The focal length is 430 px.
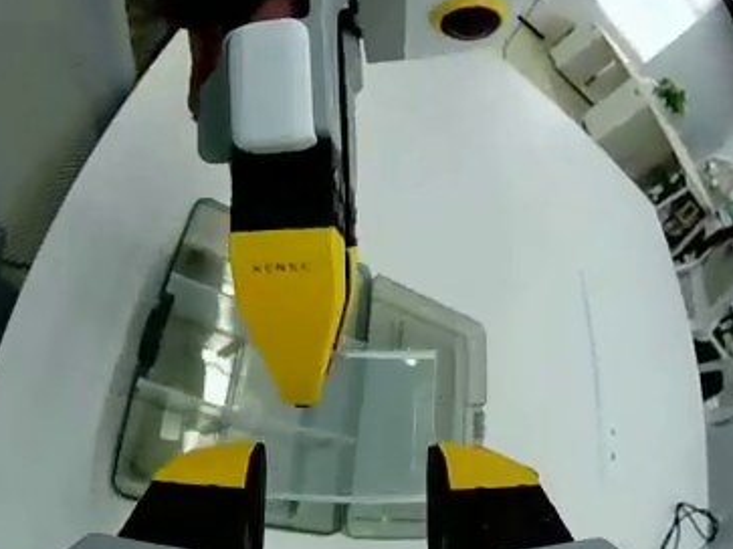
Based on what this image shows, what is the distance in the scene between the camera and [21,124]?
18.9 cm

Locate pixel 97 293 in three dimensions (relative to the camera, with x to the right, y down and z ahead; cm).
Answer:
(-15.2, 1.2, 20.9)

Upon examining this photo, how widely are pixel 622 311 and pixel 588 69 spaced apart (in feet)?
14.440

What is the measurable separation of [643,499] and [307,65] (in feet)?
2.141

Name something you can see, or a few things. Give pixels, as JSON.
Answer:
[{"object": "short clear divider", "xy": [374, 436]}]

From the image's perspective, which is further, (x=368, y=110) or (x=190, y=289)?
(x=368, y=110)

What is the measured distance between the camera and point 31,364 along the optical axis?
0.172 metres

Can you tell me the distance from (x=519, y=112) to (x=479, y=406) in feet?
1.816

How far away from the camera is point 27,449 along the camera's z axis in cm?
15.4

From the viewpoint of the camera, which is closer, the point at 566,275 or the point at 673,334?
the point at 566,275

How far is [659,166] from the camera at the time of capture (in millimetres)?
3231

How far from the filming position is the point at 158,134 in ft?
0.882

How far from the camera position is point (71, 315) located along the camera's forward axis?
19.5cm

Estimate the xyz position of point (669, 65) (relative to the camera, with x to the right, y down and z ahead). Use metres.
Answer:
(3.688, -2.438, 3.725)

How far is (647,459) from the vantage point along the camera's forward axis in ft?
1.597

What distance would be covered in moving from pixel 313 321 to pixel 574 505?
0.409 m

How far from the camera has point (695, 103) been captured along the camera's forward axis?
3896mm

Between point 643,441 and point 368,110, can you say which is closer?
point 368,110
